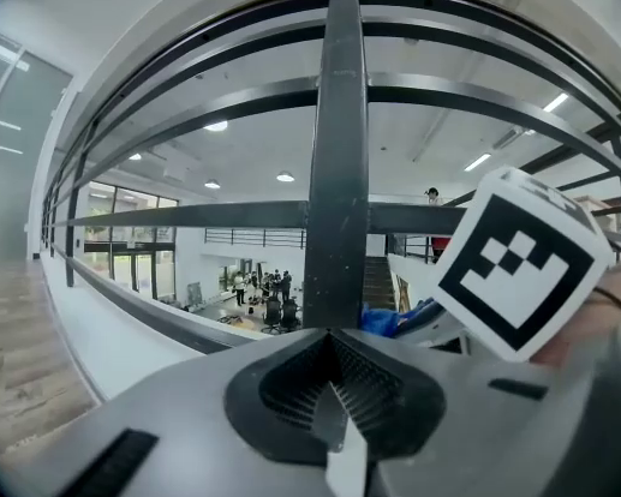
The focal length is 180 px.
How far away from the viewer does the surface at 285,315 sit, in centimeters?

620.0

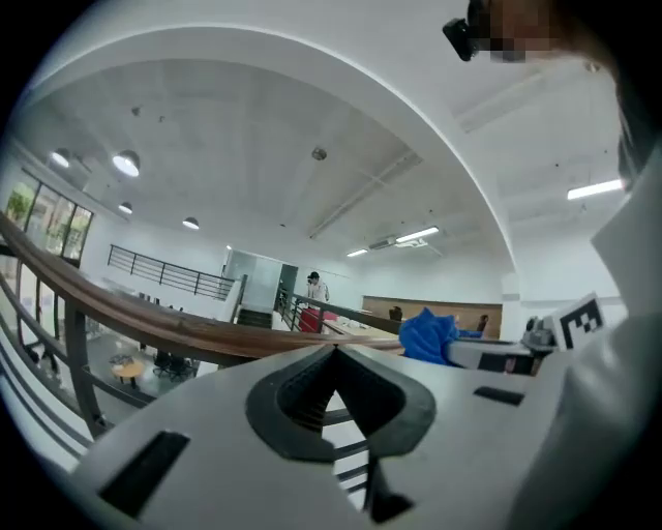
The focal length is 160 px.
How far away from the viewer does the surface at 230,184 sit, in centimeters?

397.0

